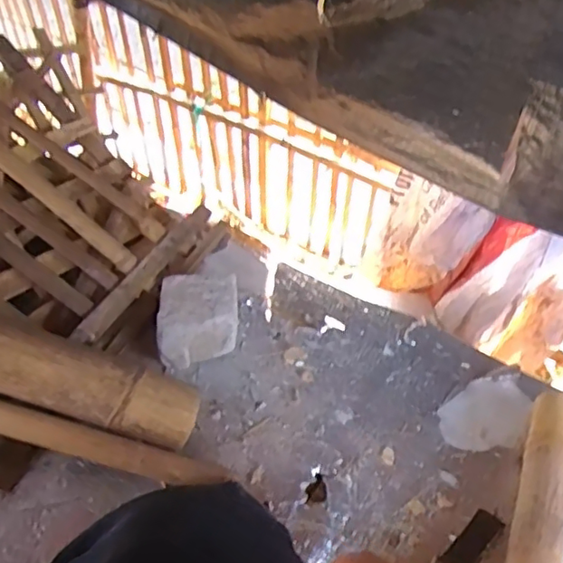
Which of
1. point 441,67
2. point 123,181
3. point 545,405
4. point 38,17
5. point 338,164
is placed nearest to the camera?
point 545,405

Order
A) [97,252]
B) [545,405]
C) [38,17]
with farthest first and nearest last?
[38,17] → [97,252] → [545,405]

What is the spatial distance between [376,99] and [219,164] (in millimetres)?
931

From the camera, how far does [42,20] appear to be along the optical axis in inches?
92.44

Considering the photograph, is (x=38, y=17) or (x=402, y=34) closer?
(x=402, y=34)

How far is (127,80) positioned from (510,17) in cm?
148.6

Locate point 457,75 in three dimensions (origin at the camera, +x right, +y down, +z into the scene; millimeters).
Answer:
(341, -399, 1122)

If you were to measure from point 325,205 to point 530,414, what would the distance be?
1214mm

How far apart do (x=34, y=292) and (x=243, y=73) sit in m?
1.005

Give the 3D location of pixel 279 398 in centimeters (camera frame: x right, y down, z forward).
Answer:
(-0.3, 16.7, 82.6)

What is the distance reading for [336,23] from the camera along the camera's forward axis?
123.2 cm

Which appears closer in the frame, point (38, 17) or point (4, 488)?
point (4, 488)

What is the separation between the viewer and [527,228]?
4.090 feet

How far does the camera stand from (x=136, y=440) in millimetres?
725

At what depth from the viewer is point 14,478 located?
0.713m

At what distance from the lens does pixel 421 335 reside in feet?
3.091

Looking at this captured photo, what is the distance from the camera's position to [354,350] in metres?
0.894

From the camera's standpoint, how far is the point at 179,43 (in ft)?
5.918

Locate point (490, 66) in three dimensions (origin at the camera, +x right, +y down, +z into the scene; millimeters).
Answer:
(386, -397, 1072)

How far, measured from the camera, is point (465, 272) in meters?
1.380

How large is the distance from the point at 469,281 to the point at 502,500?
0.730m

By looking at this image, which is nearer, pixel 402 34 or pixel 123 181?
pixel 123 181

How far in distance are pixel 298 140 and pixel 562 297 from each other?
2.929ft
